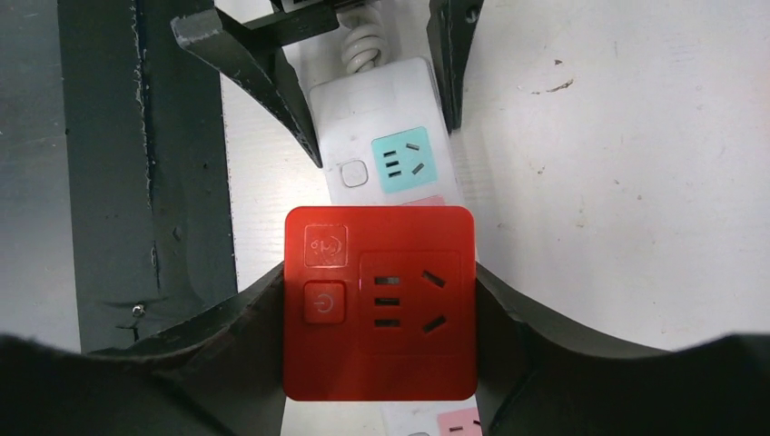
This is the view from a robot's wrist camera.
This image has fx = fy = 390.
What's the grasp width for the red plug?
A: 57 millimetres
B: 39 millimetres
A
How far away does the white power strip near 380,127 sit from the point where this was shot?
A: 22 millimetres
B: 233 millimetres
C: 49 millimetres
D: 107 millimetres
B
